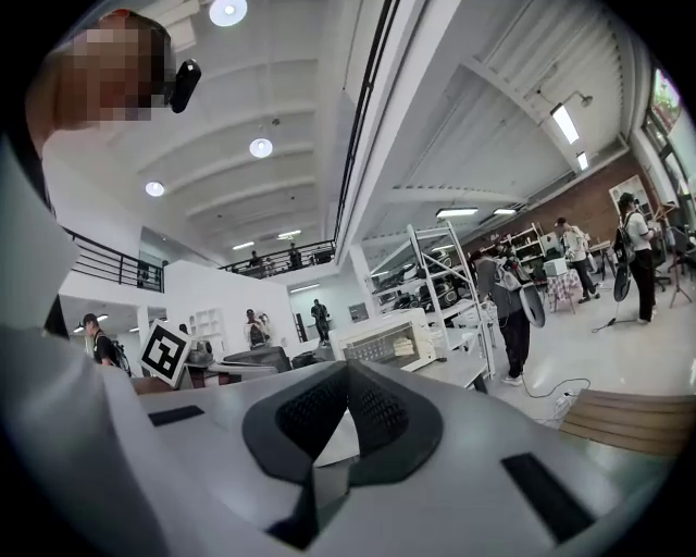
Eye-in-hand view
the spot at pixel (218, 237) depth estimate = 5.65 metres
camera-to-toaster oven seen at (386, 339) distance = 0.67 metres
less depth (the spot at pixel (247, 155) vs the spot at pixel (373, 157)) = The spot at pixel (373, 157)
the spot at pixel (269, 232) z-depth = 6.26 metres
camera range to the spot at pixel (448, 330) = 2.03 metres
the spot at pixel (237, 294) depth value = 3.68 metres
